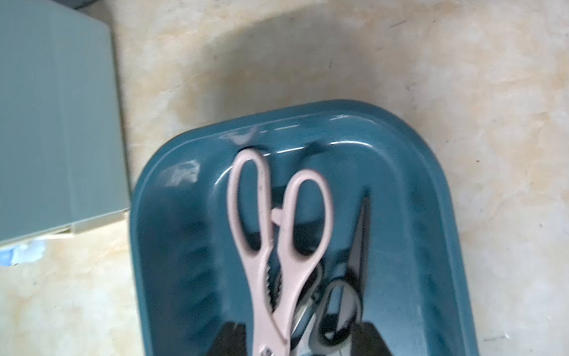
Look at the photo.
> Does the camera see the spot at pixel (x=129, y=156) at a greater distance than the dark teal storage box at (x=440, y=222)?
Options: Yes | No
Yes
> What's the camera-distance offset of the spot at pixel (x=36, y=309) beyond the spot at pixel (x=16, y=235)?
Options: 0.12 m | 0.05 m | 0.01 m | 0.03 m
0.12 m
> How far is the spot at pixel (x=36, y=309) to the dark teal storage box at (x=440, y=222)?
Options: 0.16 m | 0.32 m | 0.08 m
0.32 m
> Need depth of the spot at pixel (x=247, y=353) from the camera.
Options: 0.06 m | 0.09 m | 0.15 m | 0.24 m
0.24 m
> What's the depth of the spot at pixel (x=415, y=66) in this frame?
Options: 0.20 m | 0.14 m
0.20 m
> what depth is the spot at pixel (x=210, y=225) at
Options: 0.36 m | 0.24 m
0.24 m
